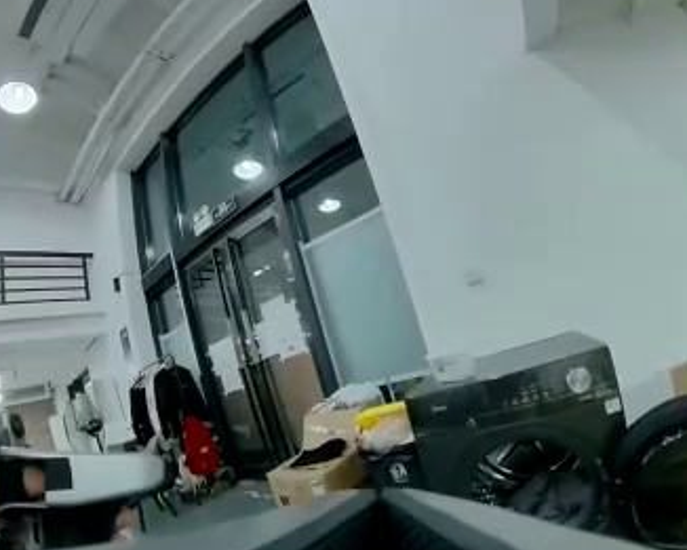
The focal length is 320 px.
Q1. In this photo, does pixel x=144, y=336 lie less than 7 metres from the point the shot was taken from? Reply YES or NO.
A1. YES.

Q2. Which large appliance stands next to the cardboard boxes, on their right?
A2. A dark front-loading washing machine

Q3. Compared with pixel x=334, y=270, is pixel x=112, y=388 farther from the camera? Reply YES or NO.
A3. YES.

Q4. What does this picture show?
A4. A tilted view of a white-walled room with tall dark-framed glass doors, an open front-loading washing machine, cardboard boxes and a rack of clothes.

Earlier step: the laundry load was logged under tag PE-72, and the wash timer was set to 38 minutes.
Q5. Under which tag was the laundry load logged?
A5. PE-72

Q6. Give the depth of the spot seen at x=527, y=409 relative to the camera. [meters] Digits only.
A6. 0.68

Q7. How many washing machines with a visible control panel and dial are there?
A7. One

